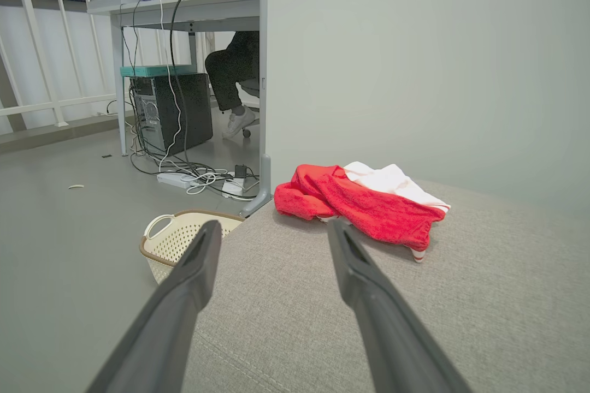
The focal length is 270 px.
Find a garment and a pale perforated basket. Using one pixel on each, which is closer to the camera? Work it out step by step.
Garment: at (230, 63), depth ~ 166.6 cm
Pale perforated basket: at (163, 246), depth ~ 73.0 cm
Depths: 73.0 < 166.6
Closer to the camera: pale perforated basket
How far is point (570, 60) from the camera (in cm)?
53.8
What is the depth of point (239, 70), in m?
1.712
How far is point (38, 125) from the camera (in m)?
1.818
